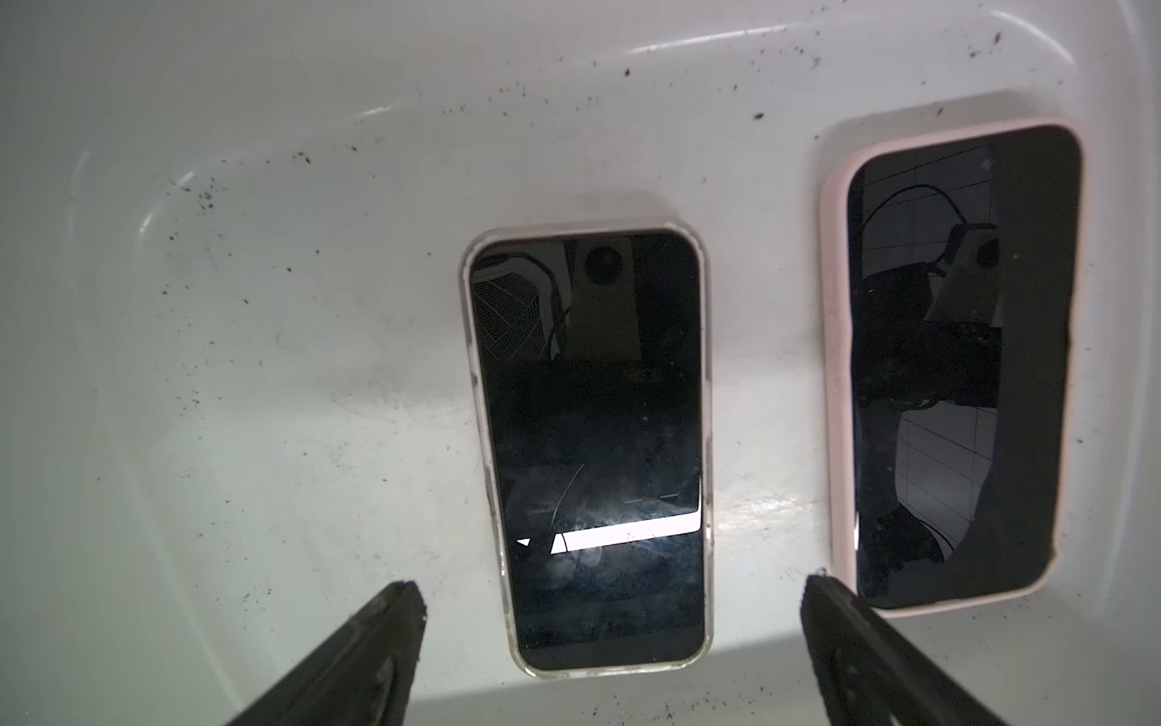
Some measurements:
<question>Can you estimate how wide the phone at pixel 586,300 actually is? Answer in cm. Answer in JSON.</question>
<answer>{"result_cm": 7.6}</answer>
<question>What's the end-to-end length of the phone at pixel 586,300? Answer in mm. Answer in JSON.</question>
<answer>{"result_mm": 156}</answer>
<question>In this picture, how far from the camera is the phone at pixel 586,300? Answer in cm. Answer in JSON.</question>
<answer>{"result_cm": 12.7}</answer>
